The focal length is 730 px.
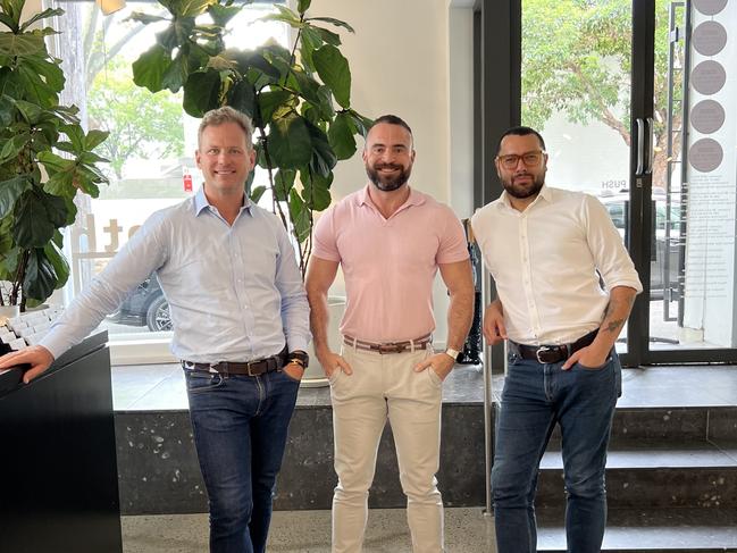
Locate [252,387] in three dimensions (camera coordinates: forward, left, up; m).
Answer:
(2.07, 0.33, -0.32)

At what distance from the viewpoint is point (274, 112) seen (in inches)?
126

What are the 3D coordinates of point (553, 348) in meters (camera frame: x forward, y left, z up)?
(2.20, -0.56, -0.22)

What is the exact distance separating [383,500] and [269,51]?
6.67 feet

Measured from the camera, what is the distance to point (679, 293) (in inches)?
167

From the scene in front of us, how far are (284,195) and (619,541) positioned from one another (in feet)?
6.85

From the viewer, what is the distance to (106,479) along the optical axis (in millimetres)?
2484

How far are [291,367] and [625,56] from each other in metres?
2.96

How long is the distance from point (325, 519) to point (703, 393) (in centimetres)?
194

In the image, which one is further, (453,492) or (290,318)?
(453,492)

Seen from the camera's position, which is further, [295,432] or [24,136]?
[295,432]

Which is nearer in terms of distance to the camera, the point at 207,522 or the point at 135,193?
the point at 207,522

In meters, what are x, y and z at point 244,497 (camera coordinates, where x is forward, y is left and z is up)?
(2.05, 0.35, -0.63)

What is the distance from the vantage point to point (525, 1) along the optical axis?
399cm

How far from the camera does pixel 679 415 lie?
3.36m

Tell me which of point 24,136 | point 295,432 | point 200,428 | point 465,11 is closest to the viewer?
point 200,428

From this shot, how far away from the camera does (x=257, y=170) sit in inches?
176

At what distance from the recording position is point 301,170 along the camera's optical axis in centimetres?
338

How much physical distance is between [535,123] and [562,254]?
2.07 m

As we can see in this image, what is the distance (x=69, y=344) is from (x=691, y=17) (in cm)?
373

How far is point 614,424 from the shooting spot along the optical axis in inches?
132

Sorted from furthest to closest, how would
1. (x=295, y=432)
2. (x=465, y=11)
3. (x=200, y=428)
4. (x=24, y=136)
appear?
1. (x=465, y=11)
2. (x=295, y=432)
3. (x=24, y=136)
4. (x=200, y=428)

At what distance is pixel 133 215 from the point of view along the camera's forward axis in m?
4.64
